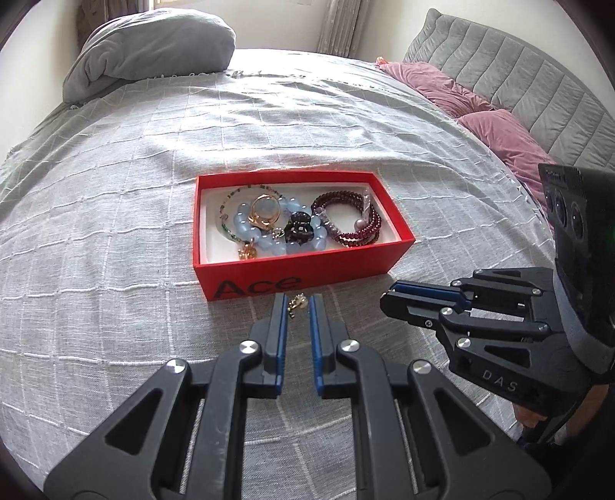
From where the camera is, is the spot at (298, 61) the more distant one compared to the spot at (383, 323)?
yes
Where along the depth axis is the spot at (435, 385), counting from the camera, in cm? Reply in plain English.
Approximately 5.4 cm.
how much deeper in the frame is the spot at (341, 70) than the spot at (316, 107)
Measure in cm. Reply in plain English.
Around 35.4 cm, I think.
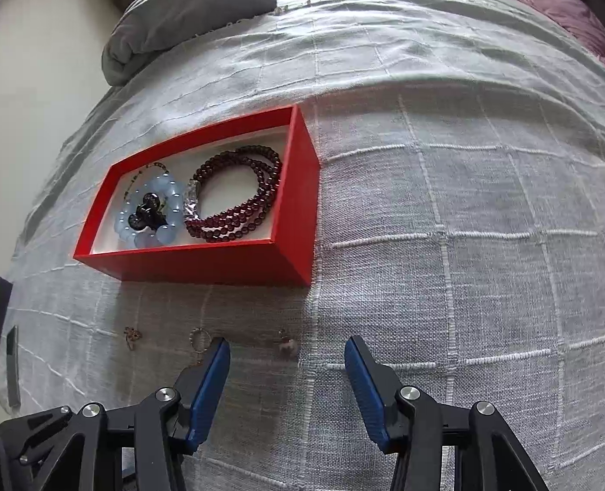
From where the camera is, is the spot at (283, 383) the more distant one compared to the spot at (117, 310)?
no
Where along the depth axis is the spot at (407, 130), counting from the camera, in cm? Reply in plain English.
Approximately 17.6 cm.
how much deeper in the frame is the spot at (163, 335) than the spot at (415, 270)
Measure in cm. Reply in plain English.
Around 2.9 cm, I think.
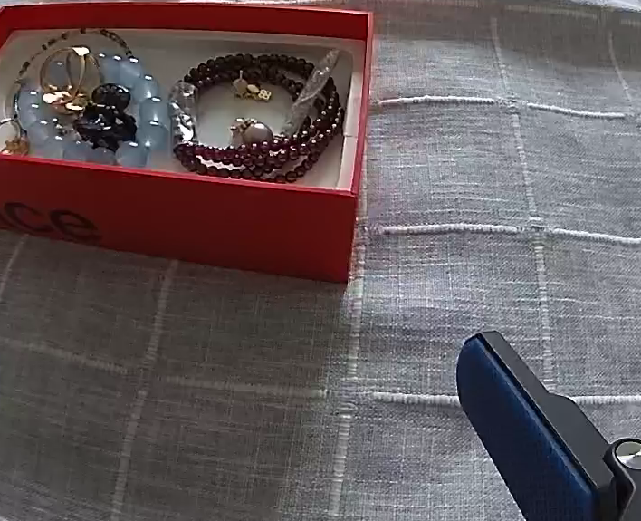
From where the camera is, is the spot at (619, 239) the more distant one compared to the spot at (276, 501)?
yes
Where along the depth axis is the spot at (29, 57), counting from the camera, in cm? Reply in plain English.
Approximately 21.9 cm.
